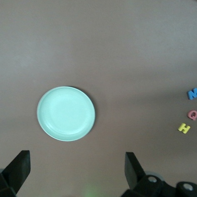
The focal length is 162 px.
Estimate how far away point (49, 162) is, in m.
0.628
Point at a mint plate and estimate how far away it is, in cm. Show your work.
Position in the image: (66, 114)
Edges: (36, 114), (95, 114)
Size in the image = 95 - 36 = 59 px
Physical size ~ 20.2 cm
Depth = focal length * physical size / size in the image = 162 * 20.2 / 59 = 55.5 cm
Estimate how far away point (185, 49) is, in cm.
53.5
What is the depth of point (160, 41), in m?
0.530
